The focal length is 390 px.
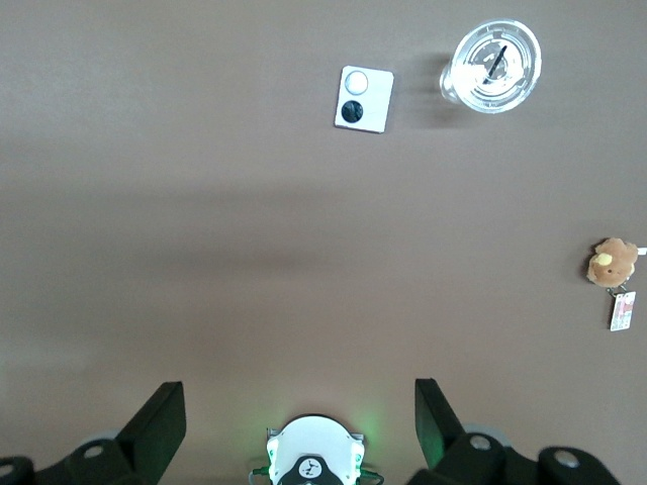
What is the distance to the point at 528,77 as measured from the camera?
0.426m

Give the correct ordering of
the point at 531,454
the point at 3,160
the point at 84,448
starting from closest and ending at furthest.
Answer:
1. the point at 84,448
2. the point at 3,160
3. the point at 531,454

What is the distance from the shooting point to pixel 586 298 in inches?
25.28

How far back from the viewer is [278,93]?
1.895 ft

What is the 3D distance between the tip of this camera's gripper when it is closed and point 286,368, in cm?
57.5

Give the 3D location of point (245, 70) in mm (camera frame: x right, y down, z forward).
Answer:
(-119, -255, 571)

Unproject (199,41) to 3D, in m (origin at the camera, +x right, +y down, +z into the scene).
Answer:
(-0.183, -0.294, 0.563)

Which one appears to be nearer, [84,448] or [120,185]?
[84,448]

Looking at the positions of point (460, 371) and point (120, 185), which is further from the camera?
point (460, 371)

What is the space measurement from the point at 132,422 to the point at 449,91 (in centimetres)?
57.2

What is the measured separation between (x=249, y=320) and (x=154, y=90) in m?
0.401

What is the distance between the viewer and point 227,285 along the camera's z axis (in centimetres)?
67.1

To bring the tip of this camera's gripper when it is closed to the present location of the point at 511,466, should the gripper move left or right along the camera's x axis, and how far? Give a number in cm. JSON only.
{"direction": "right", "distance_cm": 5.8}

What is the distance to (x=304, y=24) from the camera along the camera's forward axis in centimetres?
54.9

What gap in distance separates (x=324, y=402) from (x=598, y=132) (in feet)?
2.075

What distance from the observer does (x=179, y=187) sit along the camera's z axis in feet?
2.056

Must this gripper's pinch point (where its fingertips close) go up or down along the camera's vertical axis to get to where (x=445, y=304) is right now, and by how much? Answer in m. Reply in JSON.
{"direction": "down", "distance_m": 0.042}

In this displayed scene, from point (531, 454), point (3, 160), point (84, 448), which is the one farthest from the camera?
point (531, 454)

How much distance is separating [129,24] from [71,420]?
0.741 meters

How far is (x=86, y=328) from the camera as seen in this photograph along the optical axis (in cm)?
71.2

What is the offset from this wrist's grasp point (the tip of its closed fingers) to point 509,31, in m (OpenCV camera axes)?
(0.204, -0.284, 0.244)

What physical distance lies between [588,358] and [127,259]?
81.5cm

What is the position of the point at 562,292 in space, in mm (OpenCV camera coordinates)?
(391, 80, 641)

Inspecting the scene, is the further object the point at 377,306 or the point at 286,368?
the point at 286,368

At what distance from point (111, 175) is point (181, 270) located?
7.44 inches

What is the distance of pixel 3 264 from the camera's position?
683 mm

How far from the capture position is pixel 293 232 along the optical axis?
2.092ft
